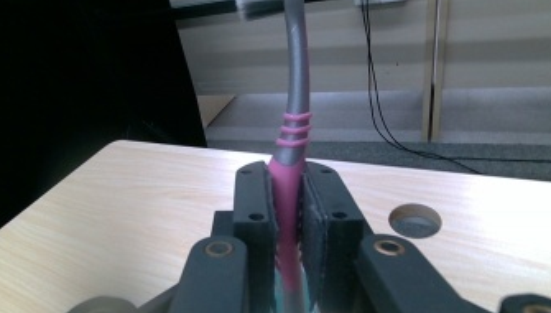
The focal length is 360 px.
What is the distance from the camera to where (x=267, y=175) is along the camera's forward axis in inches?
4.10

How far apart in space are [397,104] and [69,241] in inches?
58.06

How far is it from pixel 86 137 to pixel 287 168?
4.837 ft

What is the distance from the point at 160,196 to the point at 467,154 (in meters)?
1.288

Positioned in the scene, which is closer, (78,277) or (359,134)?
(78,277)

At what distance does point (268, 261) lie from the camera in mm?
78

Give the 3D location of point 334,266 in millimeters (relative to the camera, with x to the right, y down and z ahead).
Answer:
(13, 24, 78)

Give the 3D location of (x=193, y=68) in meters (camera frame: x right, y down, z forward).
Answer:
(-0.392, -0.417, 1.694)

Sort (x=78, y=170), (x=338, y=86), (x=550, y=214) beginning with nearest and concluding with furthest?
(x=550, y=214) → (x=78, y=170) → (x=338, y=86)

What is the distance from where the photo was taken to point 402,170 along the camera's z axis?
43.5 centimetres

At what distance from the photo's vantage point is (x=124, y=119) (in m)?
1.463

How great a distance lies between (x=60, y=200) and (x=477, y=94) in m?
1.774

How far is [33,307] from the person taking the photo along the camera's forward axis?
366mm

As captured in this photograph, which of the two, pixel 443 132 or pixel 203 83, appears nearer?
pixel 443 132

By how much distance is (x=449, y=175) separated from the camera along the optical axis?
0.413m

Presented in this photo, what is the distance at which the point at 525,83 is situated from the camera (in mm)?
1276

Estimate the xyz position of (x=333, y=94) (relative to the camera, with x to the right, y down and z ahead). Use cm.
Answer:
(27.2, -29.3, 174.3)

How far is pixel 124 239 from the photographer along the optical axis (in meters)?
0.427

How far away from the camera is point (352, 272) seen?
7.8 cm

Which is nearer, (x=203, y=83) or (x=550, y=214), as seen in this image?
(x=550, y=214)

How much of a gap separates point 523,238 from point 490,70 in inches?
45.21

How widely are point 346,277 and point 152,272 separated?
1.141 ft

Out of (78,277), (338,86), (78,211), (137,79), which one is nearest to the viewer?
(78,277)
